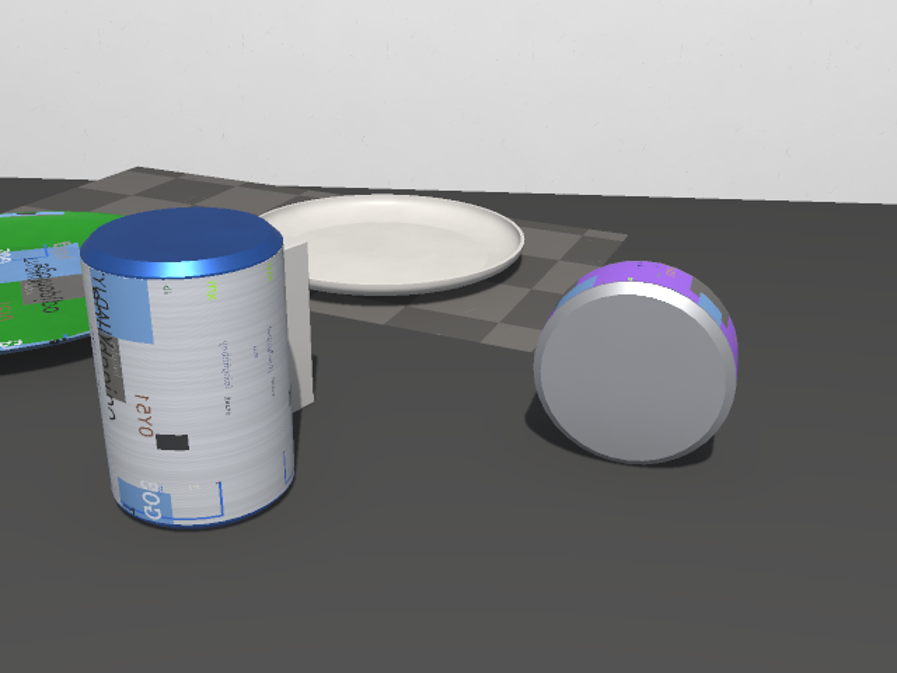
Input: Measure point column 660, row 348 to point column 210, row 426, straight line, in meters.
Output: 0.182
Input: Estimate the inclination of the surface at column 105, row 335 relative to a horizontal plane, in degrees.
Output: 90
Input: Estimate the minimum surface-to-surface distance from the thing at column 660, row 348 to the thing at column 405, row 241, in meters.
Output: 0.146
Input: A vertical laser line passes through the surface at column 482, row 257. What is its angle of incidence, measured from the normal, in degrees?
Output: 3
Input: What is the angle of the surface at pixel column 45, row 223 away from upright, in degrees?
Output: 65
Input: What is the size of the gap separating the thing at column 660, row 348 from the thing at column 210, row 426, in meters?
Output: 0.105
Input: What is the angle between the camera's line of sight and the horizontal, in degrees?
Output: 24
